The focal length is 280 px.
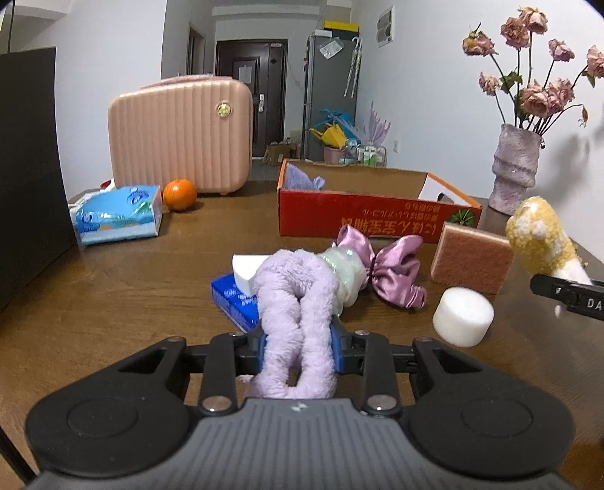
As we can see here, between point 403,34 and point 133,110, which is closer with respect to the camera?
point 133,110

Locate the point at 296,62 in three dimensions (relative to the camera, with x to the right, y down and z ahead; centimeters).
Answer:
(-6.2, -317.5, 394.8)

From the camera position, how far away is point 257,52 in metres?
3.805

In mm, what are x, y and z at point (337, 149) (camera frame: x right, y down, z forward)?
(357, -999, 2582)

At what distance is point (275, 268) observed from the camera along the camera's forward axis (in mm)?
148

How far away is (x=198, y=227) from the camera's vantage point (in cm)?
42.6

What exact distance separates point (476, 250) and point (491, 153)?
0.939 m

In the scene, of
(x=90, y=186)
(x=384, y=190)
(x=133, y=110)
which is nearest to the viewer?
(x=133, y=110)

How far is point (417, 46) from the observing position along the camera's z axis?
1333 mm

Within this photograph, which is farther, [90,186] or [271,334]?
[90,186]

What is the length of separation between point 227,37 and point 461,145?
14.371 feet

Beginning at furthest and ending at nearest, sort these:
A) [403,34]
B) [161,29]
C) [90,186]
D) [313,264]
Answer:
[90,186]
[161,29]
[403,34]
[313,264]

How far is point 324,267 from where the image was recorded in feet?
0.513

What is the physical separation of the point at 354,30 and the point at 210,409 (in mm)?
3523

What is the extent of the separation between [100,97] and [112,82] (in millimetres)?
211

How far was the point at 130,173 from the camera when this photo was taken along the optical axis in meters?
0.498

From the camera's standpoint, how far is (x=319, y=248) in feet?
1.263

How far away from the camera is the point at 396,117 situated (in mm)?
1830

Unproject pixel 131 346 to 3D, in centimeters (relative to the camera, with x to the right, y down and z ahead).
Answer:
(-15.2, 8.4, 21.0)

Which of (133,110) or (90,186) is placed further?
(90,186)

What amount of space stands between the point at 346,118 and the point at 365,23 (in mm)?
1166

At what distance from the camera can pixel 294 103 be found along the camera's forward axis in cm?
432.1

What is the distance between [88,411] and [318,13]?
16.468ft
